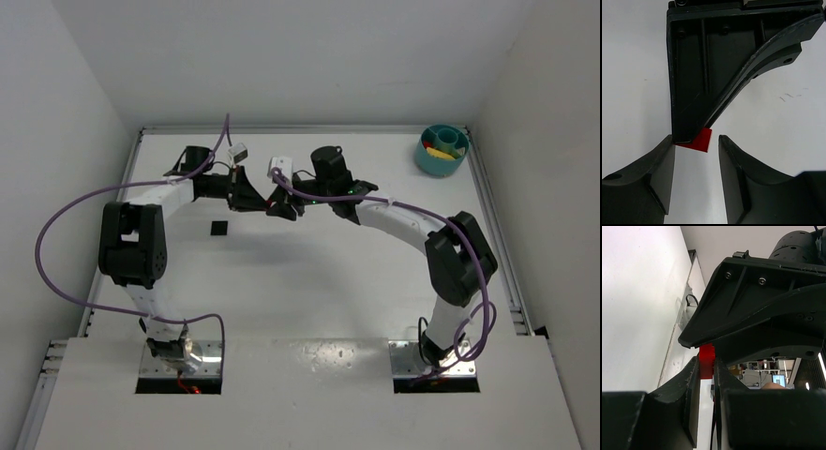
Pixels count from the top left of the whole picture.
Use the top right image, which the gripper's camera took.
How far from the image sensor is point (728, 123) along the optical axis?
0.351 m

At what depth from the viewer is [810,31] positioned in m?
0.137

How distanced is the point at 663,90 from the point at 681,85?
0.783 feet

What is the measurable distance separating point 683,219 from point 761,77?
0.287 metres

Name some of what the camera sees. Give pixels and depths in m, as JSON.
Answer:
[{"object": "red lego", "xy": [700, 140], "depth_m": 0.132}]

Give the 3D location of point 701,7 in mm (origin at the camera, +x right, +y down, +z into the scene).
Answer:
(-8, -67, 125)

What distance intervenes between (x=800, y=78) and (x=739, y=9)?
32.7 cm

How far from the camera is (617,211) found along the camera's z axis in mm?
50

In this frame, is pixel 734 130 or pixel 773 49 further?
pixel 734 130

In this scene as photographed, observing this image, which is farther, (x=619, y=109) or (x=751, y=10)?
(x=619, y=109)

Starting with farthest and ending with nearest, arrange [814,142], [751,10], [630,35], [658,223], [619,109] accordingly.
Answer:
[630,35]
[814,142]
[619,109]
[751,10]
[658,223]

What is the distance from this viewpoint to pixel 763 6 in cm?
12.4

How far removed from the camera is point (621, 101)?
337mm

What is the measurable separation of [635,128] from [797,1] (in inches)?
11.29

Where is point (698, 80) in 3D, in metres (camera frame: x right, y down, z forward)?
(-0.010, -0.021, 0.129)

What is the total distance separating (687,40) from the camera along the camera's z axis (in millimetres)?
134

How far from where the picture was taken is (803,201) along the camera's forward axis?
3.9cm

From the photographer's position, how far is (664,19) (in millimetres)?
416
